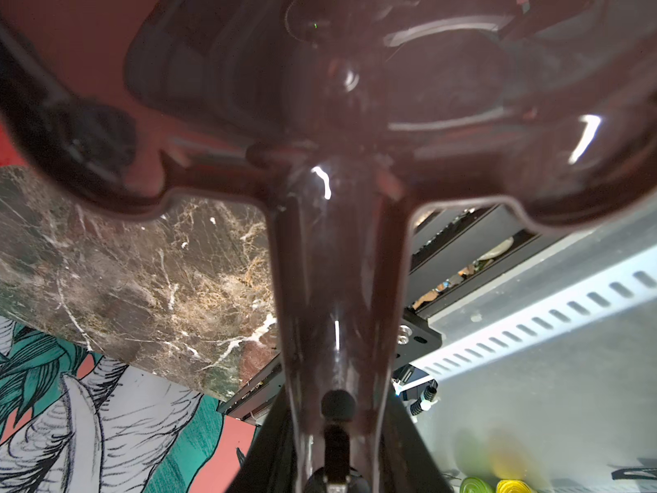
Of the spot at pixel (336, 360) and the spot at pixel (461, 433), the one nearer the lens is the spot at pixel (336, 360).
Of the spot at pixel (345, 390) and the spot at pixel (129, 268), the one nearer the lens is the spot at pixel (345, 390).
Of the spot at pixel (600, 474) and the spot at pixel (508, 293), the one nearer the lens is the spot at pixel (508, 293).
